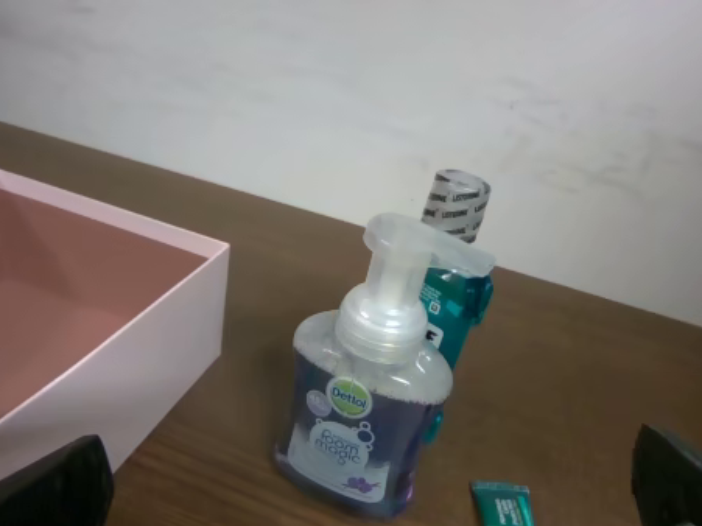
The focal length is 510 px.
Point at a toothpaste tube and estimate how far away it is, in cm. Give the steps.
Position in the image: (500, 498)
Edges: (485, 524), (531, 516)
Apparent size = √((531 - 485)² + (524 - 516)²) = 47 px
Real size ≈ 2.7 cm
Depth = focal length · real size / apparent size = 510 · 2.7 / 47 = 29.3 cm
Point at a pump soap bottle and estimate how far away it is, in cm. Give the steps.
Position in the image: (372, 372)
Edges: (295, 333), (450, 390)
Apparent size = √((450 - 295)² + (390 - 333)²) = 165 px
Real size ≈ 8.1 cm
Depth = focal length · real size / apparent size = 510 · 8.1 / 165 = 25.0 cm
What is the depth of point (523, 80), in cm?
53.6
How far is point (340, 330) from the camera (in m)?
0.241
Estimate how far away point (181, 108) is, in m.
0.640
